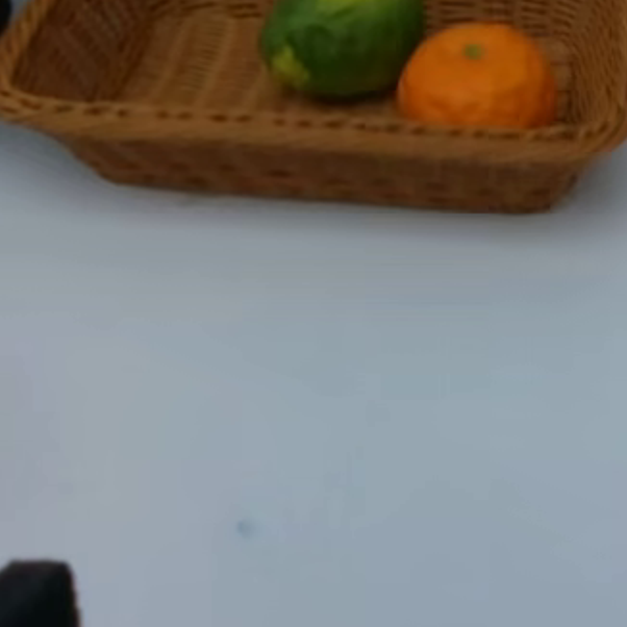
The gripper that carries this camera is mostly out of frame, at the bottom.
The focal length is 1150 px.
How far should the hand move laterally to line up with the tan basket near x=318, y=168 in cm? Answer: left: 8.0cm
how far is the tan basket near x=318, y=168 in front of gripper along the direction its pointing
Measure in cm. Answer: ~41.9cm
